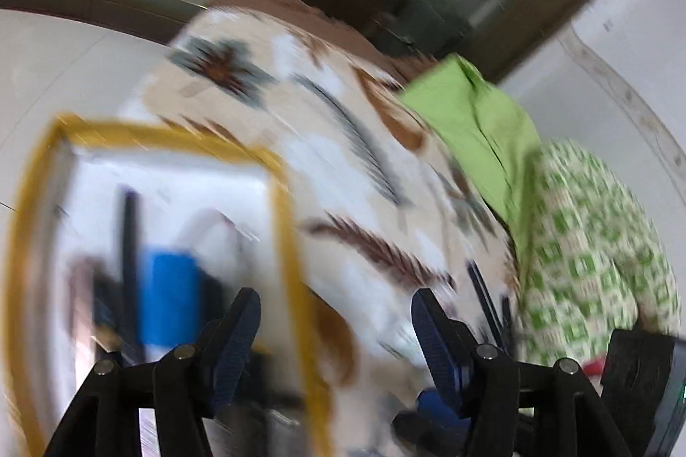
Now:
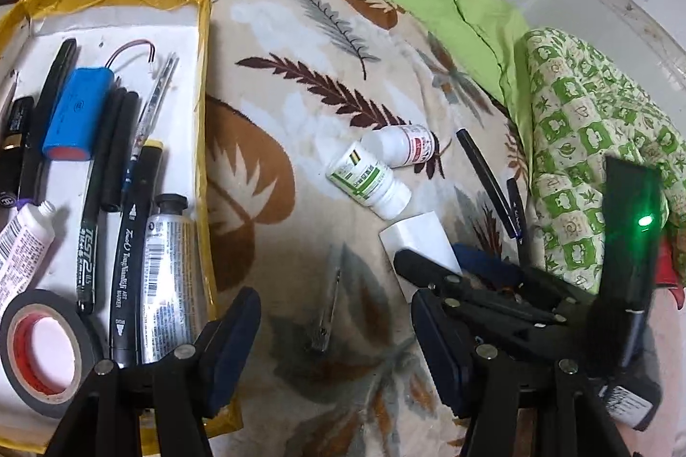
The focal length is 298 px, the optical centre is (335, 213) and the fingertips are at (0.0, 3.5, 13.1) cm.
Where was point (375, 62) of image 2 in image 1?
[409, 206]
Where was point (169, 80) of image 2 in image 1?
[253, 266]
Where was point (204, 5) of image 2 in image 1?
[276, 170]
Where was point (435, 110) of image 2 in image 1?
[453, 249]
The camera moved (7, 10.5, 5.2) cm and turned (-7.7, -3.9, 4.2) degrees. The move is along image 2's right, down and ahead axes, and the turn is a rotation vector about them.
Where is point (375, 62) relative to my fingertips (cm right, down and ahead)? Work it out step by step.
In image 1: (409, 206)
Lens distortion: too large to triangulate
Estimated depth ~ 30.0 cm
Right of the camera ~ 4.4 cm
Down from the camera ~ -16.9 cm
Offset = (right, down, depth) - fingertips = (4.4, -16.9, 30.0) - (0.0, 3.5, 13.1) = (4.4, -20.4, 16.9) cm
Is that point where the fingertips would close? no
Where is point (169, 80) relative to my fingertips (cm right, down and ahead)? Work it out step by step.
In image 1: (253, 266)
Lens distortion: too large to triangulate
Estimated depth ~ 17.2 cm
Right of the camera ~ -11.8 cm
Down from the camera ~ -9.4 cm
Offset = (right, down, depth) - fingertips = (-11.8, -9.4, 17.2) - (0.0, 3.5, 13.1) = (-11.8, -12.9, 4.1) cm
Is that point where the fingertips would close? no
